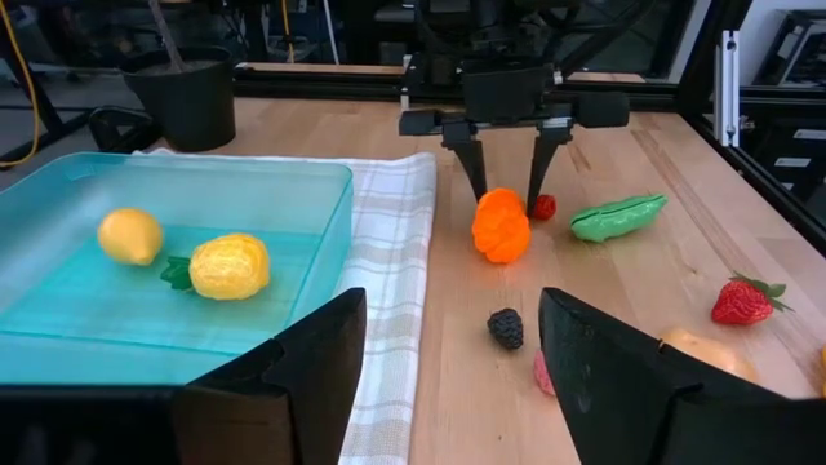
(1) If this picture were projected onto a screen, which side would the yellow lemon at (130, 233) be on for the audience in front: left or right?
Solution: left
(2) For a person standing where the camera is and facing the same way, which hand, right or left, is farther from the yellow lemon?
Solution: right
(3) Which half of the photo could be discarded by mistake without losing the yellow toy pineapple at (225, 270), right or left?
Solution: right
